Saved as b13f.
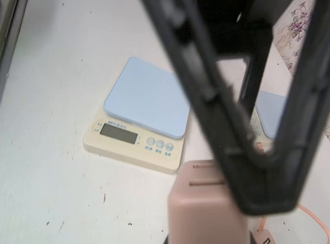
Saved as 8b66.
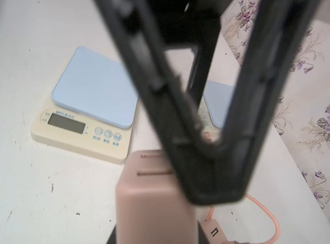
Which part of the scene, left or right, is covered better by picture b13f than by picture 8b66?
left

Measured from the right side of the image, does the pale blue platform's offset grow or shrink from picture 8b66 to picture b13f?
shrink

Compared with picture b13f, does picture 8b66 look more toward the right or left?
right

